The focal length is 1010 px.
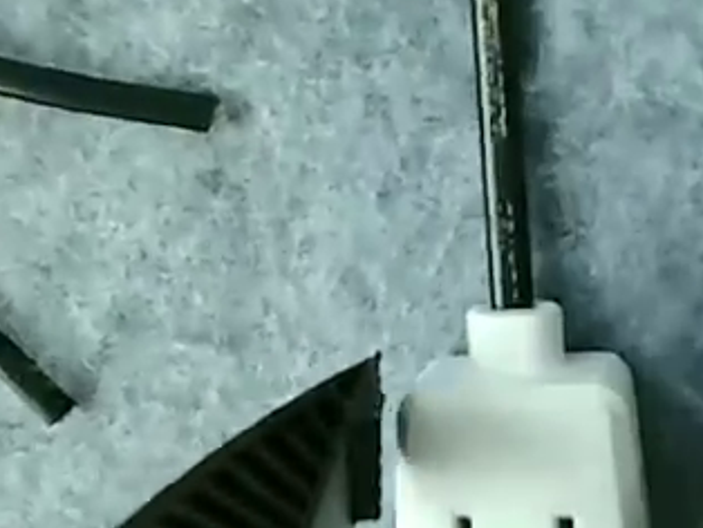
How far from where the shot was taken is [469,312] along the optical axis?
132 millimetres

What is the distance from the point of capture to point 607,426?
0.385ft

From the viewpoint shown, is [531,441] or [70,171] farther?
[70,171]

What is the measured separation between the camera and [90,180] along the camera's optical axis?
142 mm

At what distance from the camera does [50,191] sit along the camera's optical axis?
14.4cm

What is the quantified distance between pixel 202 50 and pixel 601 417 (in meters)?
0.07

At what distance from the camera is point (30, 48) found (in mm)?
139

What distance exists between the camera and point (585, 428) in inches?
4.65

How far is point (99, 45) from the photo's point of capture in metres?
0.14

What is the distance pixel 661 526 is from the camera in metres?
0.13

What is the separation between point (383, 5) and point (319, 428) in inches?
2.04

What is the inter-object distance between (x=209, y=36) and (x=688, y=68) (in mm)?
60

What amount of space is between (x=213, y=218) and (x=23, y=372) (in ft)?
0.13

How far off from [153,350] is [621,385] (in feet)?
0.22

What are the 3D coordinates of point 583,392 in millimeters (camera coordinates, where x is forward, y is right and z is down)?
(118, 27, 15)

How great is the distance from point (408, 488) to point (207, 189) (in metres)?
0.05

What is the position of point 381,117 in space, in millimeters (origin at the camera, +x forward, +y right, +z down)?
(128, 4, -19)

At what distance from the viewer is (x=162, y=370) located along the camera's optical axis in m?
0.15

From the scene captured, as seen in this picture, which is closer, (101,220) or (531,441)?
(531,441)

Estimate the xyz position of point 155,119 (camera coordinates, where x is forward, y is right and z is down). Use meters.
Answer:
(0.134, -0.025, -0.019)
